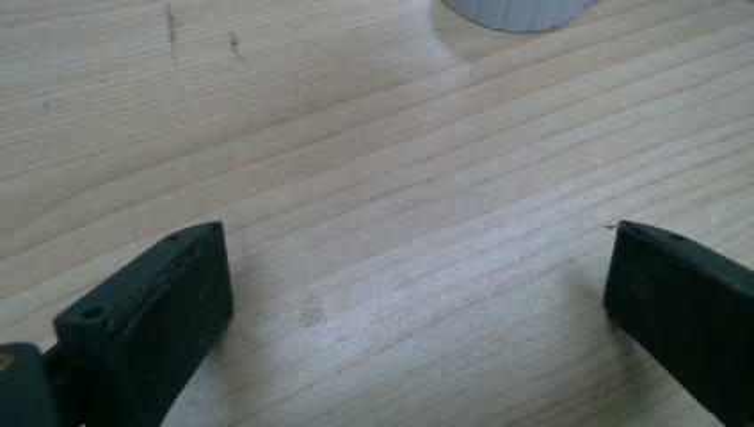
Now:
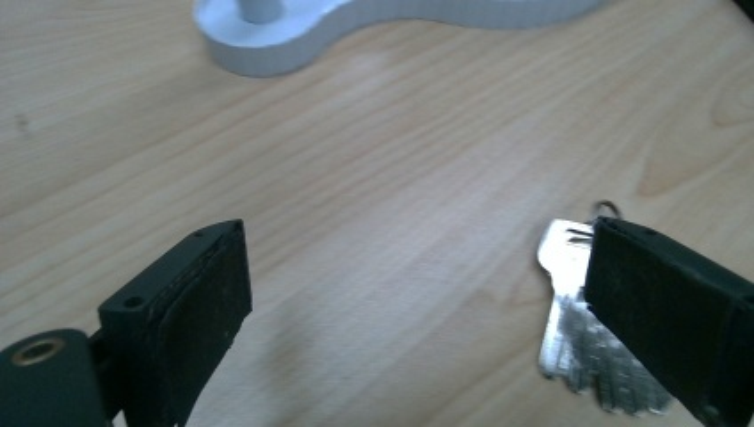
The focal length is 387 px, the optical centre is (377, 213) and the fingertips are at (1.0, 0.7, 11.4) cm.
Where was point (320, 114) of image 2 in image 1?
[582, 87]
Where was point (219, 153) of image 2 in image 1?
[461, 114]
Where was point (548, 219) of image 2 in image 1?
out of view
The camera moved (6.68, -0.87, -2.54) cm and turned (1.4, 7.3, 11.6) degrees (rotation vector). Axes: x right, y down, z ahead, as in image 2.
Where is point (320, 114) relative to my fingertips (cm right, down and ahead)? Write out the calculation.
Match in image 1: (582, 87)
Lens distortion: small
Without the rotation = (582, 87) rotated by (-1.4, -7.3, -11.6) degrees = (495, 72)
Parallax in x = 495 - 320 = 175 px
Pixels from centre = 495 - 377 = 118 px
Depth = (focal length · move right - pixels from centre · move ahead) / parallax = (387 · 6.68 - 118 · (-2.54)) / 175 = (2585.16 - (-299.72)) / 175 = 2884.88 / 175 = 16.5 cm
Right of the camera = (x - centre x) · depth / focal length = (320 - 377) · 16.5 / 387 = -2.4 cm
Down from the camera = (y - centre y) · depth / focal length = (114 - 213) · 16.5 / 387 = -4.2 cm
Offset = (right, down, depth) - fingertips = (-2.4, -4.2, 16.5) - (1.0, 0.7, 11.4) = (-3.4, -4.9, 5.1) cm
Between the fingers? no
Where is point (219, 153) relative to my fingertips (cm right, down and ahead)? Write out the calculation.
Match in image 1: (461, 114)
Lens distortion: small
Without the rotation = (461, 114) rotated by (-1.4, -7.3, -11.6) degrees = (390, 116)
Parallax in x = 390 - 219 = 171 px
Pixels from centre = 390 - 377 = 13 px
Depth = (focal length · move right - pixels from centre · move ahead) / parallax = (387 · 6.68 - 13 · (-2.54)) / 171 = (2585.16 - (-33.02)) / 171 = 2618.18 / 171 = 15.3 cm
Right of the camera = (x - centre x) · depth / focal length = (219 - 377) · 15.3 / 387 = -6.2 cm
Down from the camera = (y - centre y) · depth / focal length = (153 - 213) · 15.3 / 387 = -2.4 cm
Offset = (right, down, depth) - fingertips = (-6.2, -2.4, 15.3) - (1.0, 0.7, 11.4) = (-7.2, -3.1, 3.9) cm
Between the fingers? no
